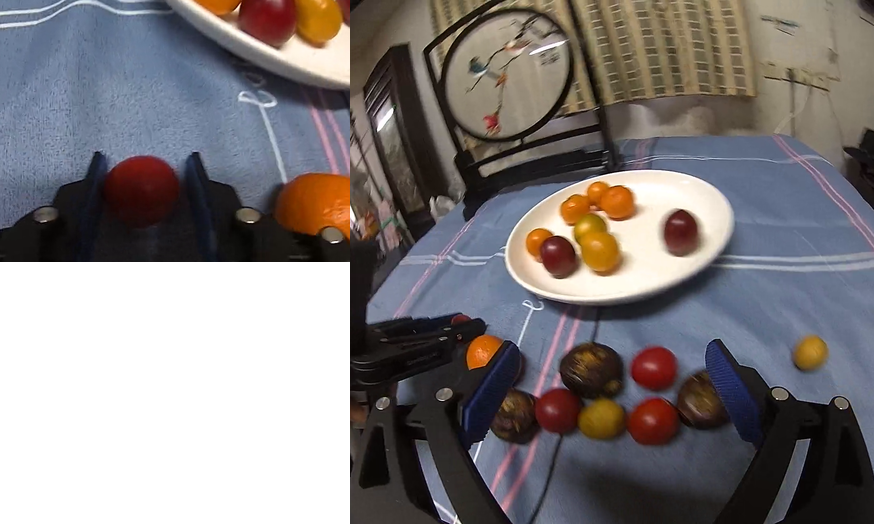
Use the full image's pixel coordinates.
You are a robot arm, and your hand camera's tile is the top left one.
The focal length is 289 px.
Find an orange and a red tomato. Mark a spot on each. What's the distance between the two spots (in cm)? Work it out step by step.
Orange: at (326, 209), depth ~ 8.4 cm
Red tomato: at (142, 191), depth ~ 9.9 cm
Gap across the image ~ 6.8 cm
Depth gap = 9.9 - 8.4 = 1.5 cm
Distance = sqrt(gap across the image**2 + depth gap**2) = sqrt(6.8**2 + 1.5**2) = 7.0 cm
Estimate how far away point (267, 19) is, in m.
0.151
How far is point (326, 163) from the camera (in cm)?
13.5
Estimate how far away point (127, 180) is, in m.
0.101
